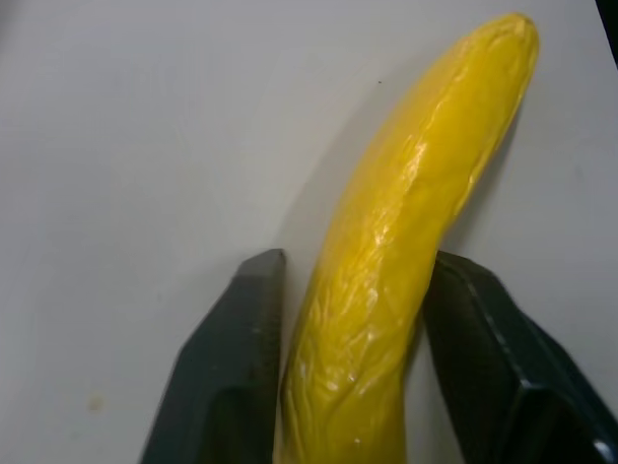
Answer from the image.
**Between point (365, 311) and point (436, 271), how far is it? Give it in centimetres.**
Roughly 2.3 centimeters.

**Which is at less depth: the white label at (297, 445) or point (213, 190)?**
I can't find the white label in this picture.

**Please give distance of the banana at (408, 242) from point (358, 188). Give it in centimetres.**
My estimate is 1.6 centimeters.

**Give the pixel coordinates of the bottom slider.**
I can't see the bottom slider here.

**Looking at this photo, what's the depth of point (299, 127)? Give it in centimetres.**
About 10.9 centimeters from the camera.

